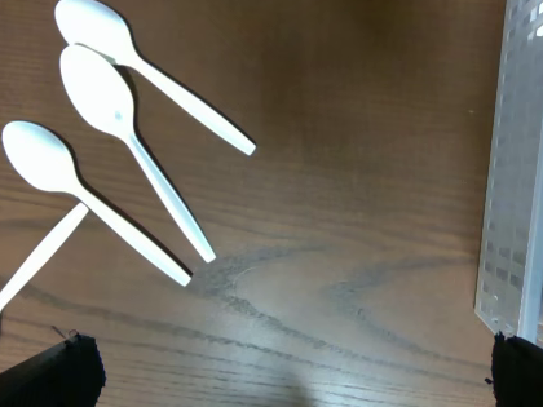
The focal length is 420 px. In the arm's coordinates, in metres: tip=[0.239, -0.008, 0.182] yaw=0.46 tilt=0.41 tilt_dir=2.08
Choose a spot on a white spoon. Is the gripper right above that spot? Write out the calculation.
White spoon: at (97, 88)
Spot straight below the gripper: (296, 248)
Gap right in the picture: about -0.134 m
Gap up in the picture: about 0.108 m
Picture right, in the arm's axes = (cos(yaw), sin(yaw)) = (cos(0.46), sin(0.46)) = (0.896, 0.444)
Picture up, in the arm's axes = (-sin(yaw), cos(yaw)) = (-0.444, 0.896)
Move = gap right * picture right + gap up * picture up = -0.134 * (0.896, 0.444) + 0.108 * (-0.444, 0.896) = (-0.168, 0.037) m
Goal = tip + move = (0.239, -0.008) + (-0.168, 0.037) = (0.071, 0.029) m
Distance to move = sqrt((-0.168)^2 + 0.037^2) = 0.172 m
Lined up (within 0.02 m)? 0.172 >= 0.02, so no
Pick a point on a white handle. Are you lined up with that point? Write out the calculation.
White handle: at (123, 228)
Spot straight below the gripper: (296, 248)
Gap right in the picture: about -0.120 m
Gap up in the picture: about 0.014 m
Picture right, in the arm's axes = (cos(yaw), sin(yaw)) = (cos(0.46), sin(0.46)) = (0.896, 0.444)
Picture up, in the arm's axes = (-sin(yaw), cos(yaw)) = (-0.444, 0.896)
Move = gap right * picture right + gap up * picture up = -0.120 * (0.896, 0.444) + 0.014 * (-0.444, 0.896) = (-0.114, -0.041) m
Goal = tip + move = (0.239, -0.008) + (-0.114, -0.041) = (0.125, -0.049) m
Distance to move = sqrt((-0.114)^2 + (-0.041)^2) = 0.121 m
Lined up (within 0.02 m)? 0.121 >= 0.02, so no
